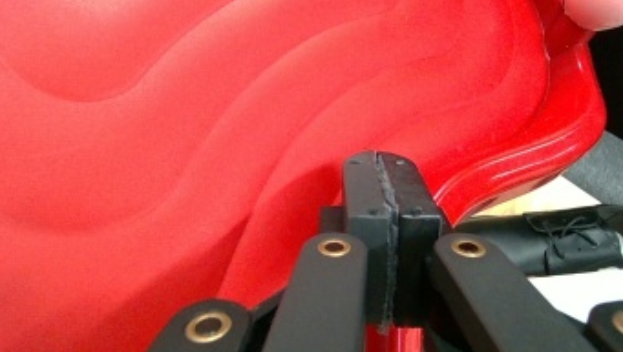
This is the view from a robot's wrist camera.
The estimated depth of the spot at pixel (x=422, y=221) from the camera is 7.8 centimetres.
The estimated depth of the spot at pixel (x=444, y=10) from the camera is 14.7 centimetres.
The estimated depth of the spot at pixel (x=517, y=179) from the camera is 12.7 centimetres.
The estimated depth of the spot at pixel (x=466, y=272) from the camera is 6.4 centimetres.
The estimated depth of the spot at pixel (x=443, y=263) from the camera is 6.8 centimetres.
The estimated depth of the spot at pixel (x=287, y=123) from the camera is 11.9 centimetres.
